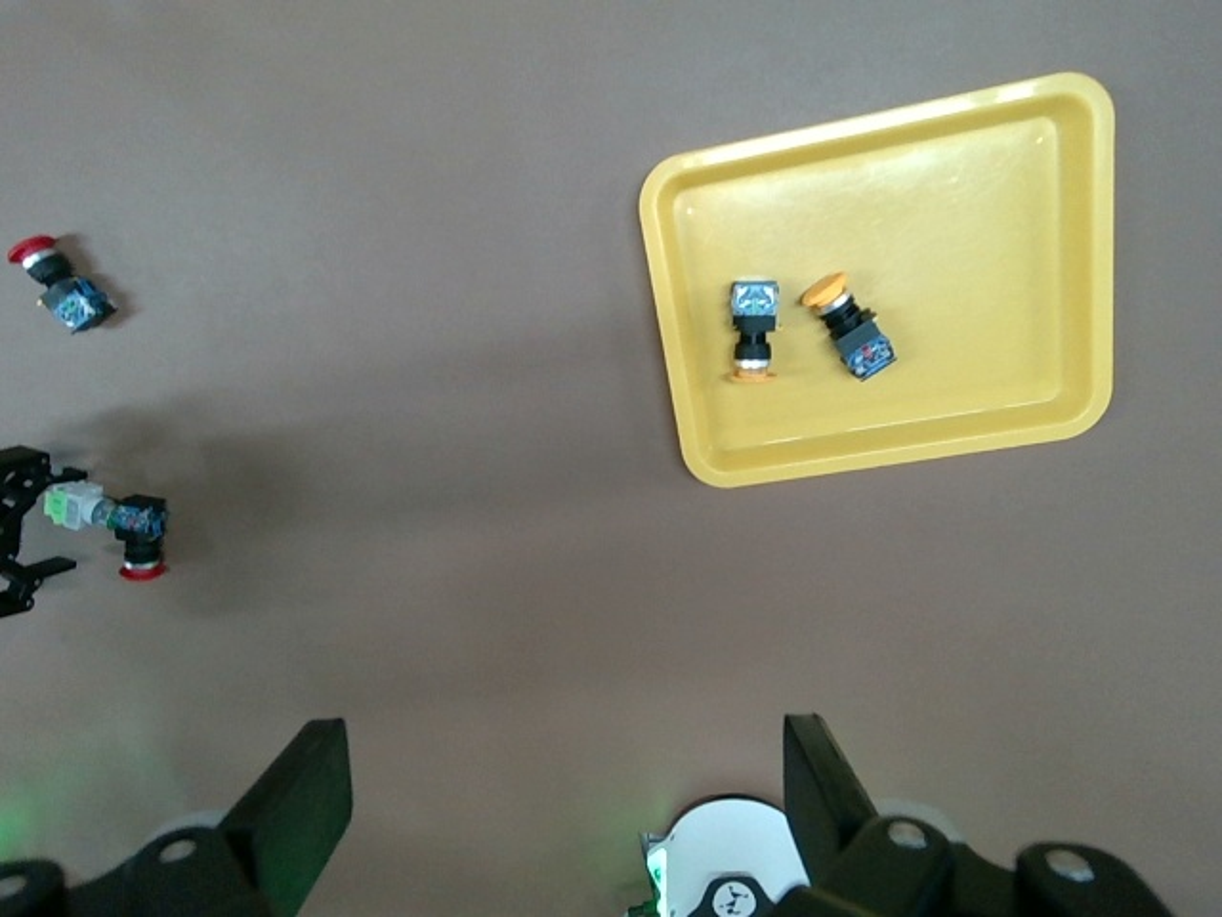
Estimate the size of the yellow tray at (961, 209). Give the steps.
True span ≈ 33.6 cm
Edges: (661, 326), (1113, 247)
Apparent span = √((1113 − 661)² + (326 − 247)²) = 459 px
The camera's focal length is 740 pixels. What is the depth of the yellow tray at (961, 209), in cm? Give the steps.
Depth = focal length × true span / apparent span = 740 × 33.6 / 459 = 54.2 cm
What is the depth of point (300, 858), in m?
0.126
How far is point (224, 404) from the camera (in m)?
0.674
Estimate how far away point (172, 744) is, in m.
0.813
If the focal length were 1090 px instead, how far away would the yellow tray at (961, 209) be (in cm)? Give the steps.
Depth = focal length × true span / apparent span = 1090 × 33.6 / 459 = 79.8 cm
